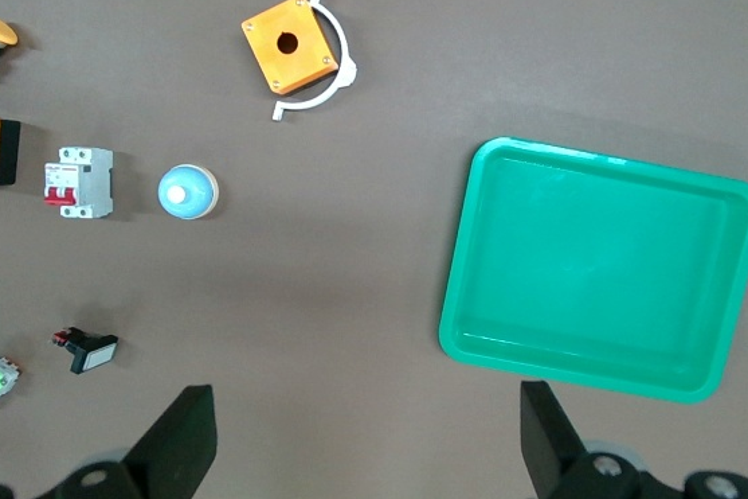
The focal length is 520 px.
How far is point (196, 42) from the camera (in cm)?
58.7
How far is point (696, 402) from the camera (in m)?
0.592
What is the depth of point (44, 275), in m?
0.620
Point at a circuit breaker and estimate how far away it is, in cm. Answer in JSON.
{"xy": [78, 186], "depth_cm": 54.3}
